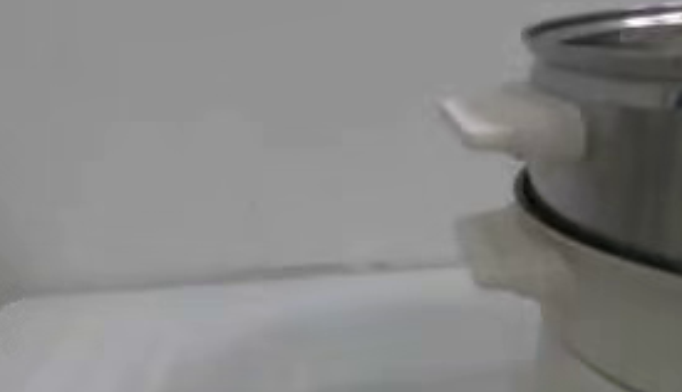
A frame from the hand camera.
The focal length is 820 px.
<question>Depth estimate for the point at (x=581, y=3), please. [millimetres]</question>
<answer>About 655 millimetres.</answer>
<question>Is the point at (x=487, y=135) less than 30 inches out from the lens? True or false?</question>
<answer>True.</answer>
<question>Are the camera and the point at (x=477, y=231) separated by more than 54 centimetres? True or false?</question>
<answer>False.</answer>
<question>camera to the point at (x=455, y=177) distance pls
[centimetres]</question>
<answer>About 69.3 centimetres.</answer>
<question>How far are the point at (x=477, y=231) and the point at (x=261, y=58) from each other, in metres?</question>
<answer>About 0.342 metres.</answer>
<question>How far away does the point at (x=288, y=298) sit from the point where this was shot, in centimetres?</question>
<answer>About 66.6 centimetres.</answer>
